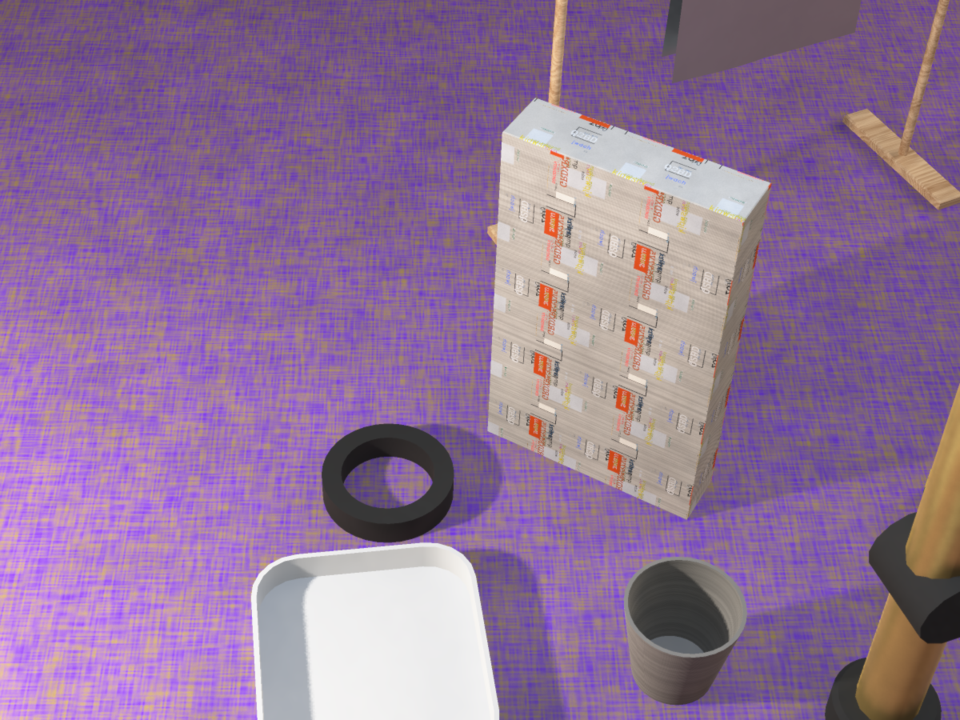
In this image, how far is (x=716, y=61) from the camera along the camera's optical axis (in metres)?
1.415

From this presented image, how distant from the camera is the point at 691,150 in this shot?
65.54 inches

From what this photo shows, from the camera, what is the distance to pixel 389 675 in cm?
119.9

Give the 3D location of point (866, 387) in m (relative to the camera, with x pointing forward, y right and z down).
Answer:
(1.430, 0.343, 0.024)

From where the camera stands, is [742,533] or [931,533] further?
[742,533]

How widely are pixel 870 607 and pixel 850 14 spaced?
0.544 metres

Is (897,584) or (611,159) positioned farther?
(611,159)

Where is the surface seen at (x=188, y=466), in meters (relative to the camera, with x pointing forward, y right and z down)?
(1.341, -0.243, 0.089)

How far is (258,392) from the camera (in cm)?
140.4

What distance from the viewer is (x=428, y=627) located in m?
1.231

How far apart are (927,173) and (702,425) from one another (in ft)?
1.771

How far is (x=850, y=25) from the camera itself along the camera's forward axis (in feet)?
4.809

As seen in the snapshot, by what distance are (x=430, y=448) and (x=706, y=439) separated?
22.9 cm

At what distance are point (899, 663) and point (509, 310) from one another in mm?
399

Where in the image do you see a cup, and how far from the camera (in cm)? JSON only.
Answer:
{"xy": [681, 623], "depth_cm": 122.2}

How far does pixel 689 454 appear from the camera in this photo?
1265 mm

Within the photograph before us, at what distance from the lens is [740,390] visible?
1422mm

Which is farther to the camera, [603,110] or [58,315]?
[603,110]
